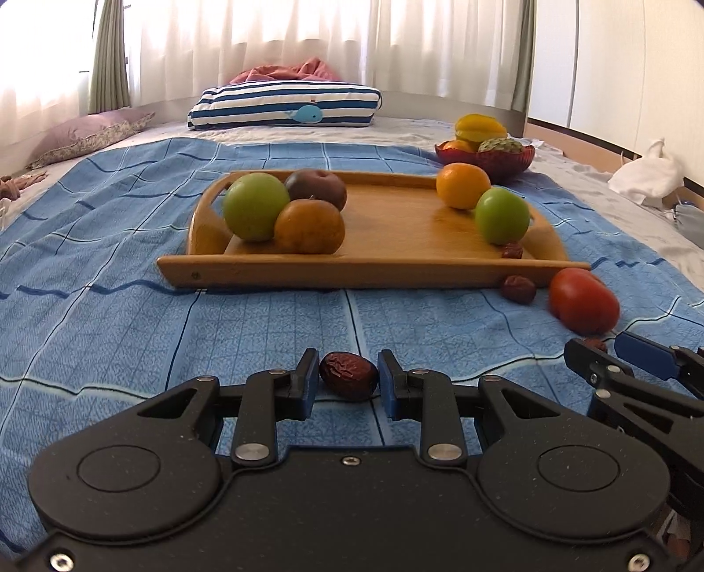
- Work out how far the surface at (499, 262) is from the camera's viewpoint. In mm, please.
- 246 mm
- Where along the depth axis is the surface at (404, 53), counting from the camera, in mm?
- 1438 mm
- How far from the camera would you say the surface at (107, 91) is, in mm?
- 1106 mm
